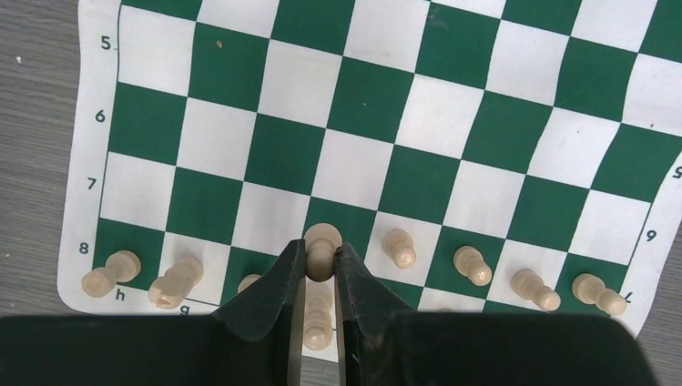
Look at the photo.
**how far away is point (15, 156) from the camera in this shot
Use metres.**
0.205 m

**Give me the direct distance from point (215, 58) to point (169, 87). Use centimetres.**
2.8 cm

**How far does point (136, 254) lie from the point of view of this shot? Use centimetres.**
21.4 cm

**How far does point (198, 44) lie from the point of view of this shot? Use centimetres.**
19.8 cm

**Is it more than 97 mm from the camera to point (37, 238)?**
Yep

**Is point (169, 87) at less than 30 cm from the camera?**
Yep

